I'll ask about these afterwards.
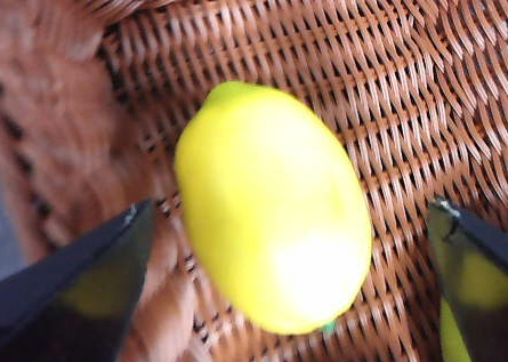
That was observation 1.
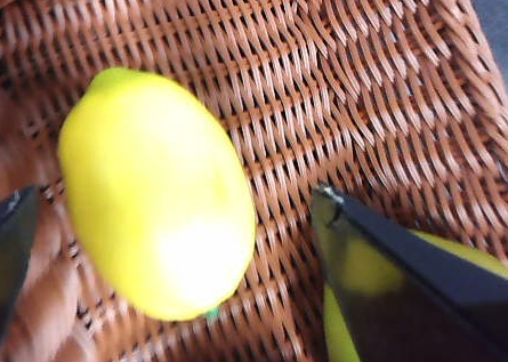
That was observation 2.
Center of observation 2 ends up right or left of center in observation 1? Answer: right
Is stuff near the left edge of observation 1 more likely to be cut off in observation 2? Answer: yes
